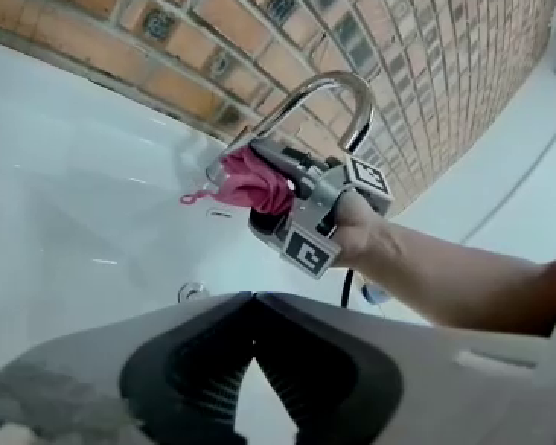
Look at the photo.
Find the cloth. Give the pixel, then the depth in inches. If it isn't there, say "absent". column 246, row 179, 10.0 inches
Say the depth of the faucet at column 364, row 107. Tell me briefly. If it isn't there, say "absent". Somewhere near 8.5 inches.
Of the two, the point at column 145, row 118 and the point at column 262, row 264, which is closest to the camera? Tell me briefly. The point at column 145, row 118 is nearer the lens.
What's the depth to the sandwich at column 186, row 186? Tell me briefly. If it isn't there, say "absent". absent
